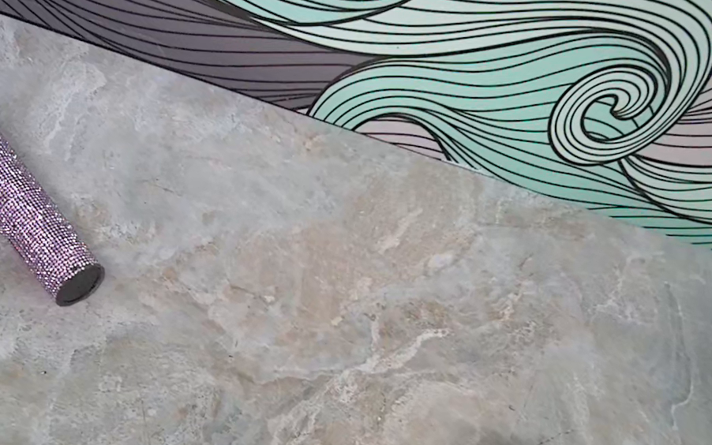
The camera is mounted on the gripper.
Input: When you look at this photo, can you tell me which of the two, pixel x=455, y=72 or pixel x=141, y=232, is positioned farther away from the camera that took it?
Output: pixel x=455, y=72
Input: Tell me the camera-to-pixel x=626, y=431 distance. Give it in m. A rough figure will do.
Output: 0.45
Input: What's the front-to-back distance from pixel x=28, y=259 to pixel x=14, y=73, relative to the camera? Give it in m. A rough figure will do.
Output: 0.12
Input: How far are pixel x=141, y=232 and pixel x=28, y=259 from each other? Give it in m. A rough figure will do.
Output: 0.09
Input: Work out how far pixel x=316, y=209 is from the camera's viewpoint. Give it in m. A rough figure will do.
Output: 0.47
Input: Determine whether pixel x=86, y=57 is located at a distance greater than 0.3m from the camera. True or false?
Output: True.
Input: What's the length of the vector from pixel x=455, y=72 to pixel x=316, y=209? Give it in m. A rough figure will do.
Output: 0.19
